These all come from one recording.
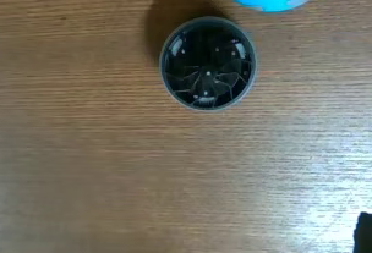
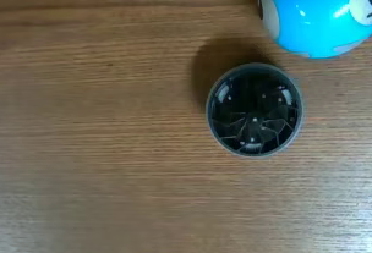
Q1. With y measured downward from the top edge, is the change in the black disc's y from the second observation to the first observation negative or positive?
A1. negative

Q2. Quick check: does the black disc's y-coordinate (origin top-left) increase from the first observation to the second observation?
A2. yes

